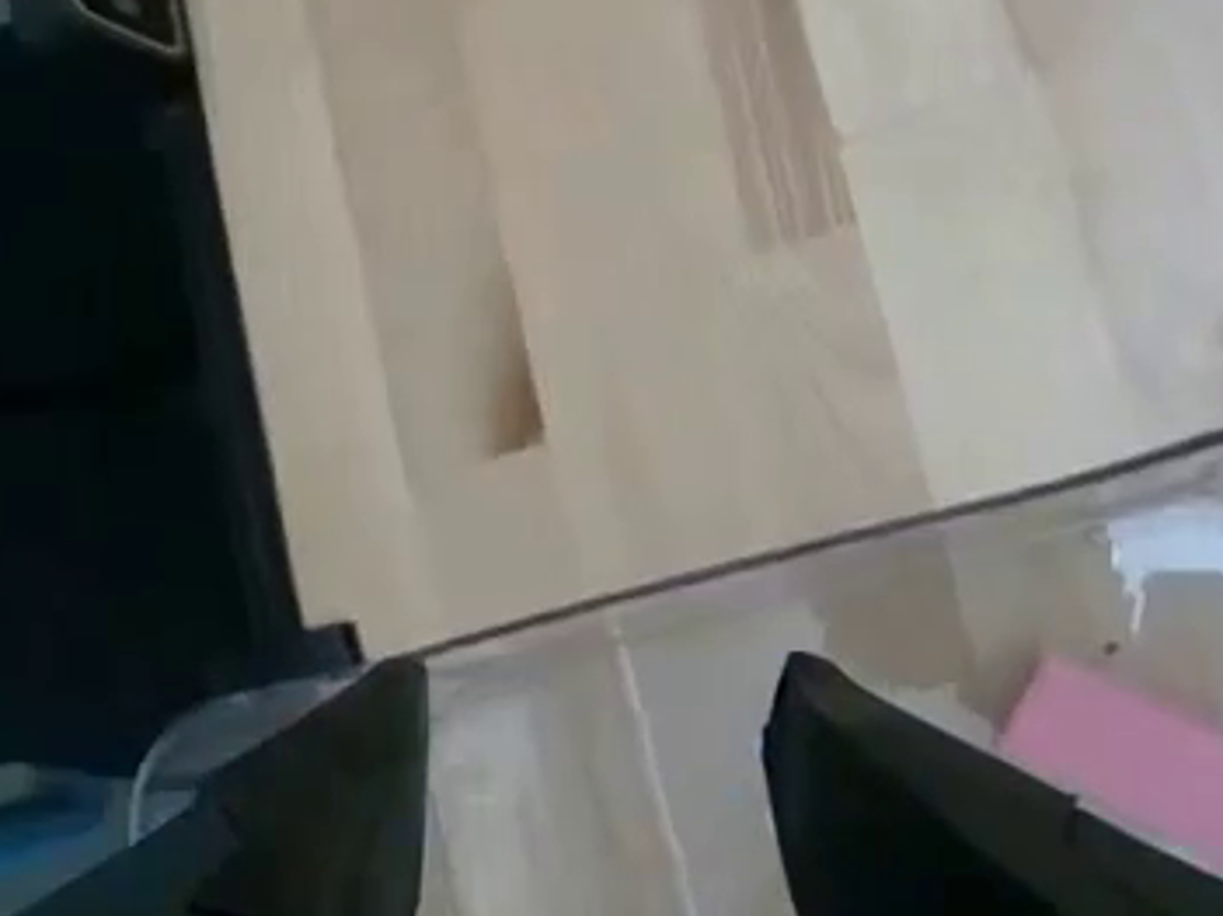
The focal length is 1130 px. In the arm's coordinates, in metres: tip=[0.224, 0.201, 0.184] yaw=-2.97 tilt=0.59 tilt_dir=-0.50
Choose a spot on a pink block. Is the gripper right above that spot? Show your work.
Pink block: at (1099, 740)
Going straight down, the gripper lands at: (908, 577)
Gap right in the image ≈ 0.042 m
Gap up in the image ≈ -0.037 m
Image right, in the arm's axes = (cos(yaw), sin(yaw)) = (cos(-2.97), sin(-2.97)) = (-0.985, -0.171)
Image up, in the arm's axes = (-sin(yaw), cos(yaw)) = (0.171, -0.985)
Move = gap right * image right + gap up * image up = 0.042 * (-0.985, -0.171) + (-0.037) * (0.171, -0.985) = (-0.048, 0.029) m
Goal = tip + move = (0.224, 0.201) + (-0.048, 0.029) = (0.176, 0.230) m
Distance to move = sqrt((-0.048)^2 + 0.029^2) = 0.056 m
Lined up (within 0.02 m)? 0.056 >= 0.02, so no
